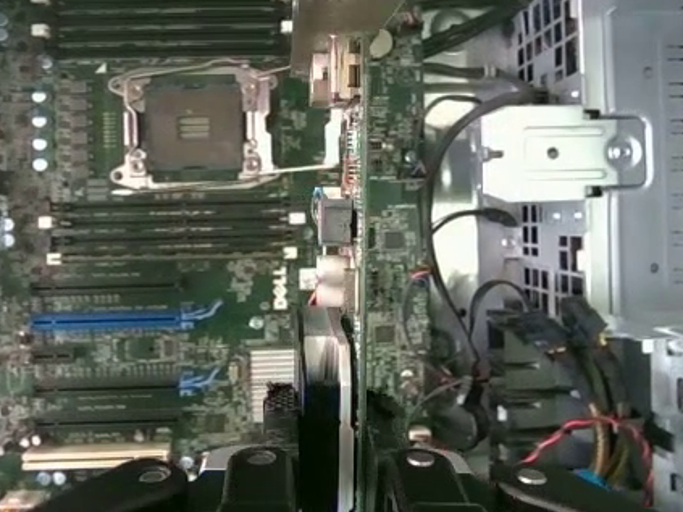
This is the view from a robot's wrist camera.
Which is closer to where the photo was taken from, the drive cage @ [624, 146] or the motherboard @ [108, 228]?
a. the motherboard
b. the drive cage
b
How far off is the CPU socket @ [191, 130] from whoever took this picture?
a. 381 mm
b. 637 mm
a
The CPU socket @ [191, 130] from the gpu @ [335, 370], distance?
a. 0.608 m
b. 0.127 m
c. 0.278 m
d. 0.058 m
c
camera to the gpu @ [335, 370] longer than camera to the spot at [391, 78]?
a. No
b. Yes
a
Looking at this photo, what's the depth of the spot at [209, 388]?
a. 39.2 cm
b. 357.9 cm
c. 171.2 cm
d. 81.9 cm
a
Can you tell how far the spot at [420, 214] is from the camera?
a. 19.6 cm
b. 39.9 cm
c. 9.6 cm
b
